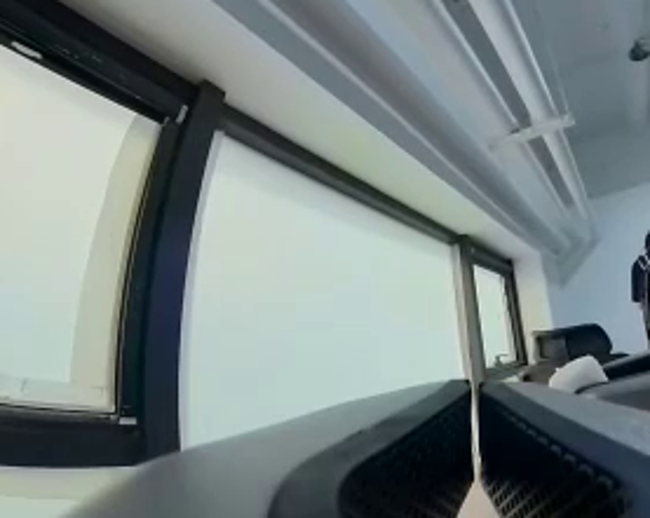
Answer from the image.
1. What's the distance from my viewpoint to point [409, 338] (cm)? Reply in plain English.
The range from the camera to point [409, 338] is 162 cm.
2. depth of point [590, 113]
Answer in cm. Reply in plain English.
Point [590, 113] lies at roughly 275 cm from the camera.
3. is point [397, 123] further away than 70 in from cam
No.
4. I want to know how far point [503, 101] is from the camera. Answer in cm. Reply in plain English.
The estimated depth of point [503, 101] from the camera is 124 cm.
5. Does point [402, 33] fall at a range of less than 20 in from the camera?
No.
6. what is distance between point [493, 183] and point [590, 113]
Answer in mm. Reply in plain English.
The direct distance between point [493, 183] and point [590, 113] works out to 2160 mm.
